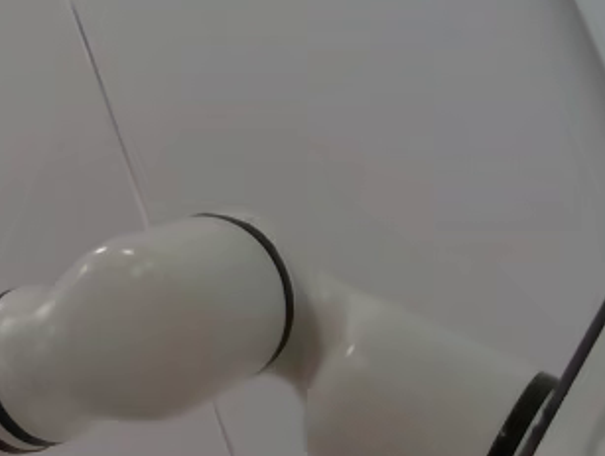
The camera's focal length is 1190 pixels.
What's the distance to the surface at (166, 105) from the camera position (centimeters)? 94 centimeters
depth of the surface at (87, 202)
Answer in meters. 0.91 meters
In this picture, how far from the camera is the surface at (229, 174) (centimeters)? 94 centimeters
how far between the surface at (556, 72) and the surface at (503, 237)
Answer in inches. 6 inches
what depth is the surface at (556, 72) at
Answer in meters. 1.02 meters
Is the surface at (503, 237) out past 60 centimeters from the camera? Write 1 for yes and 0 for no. 1
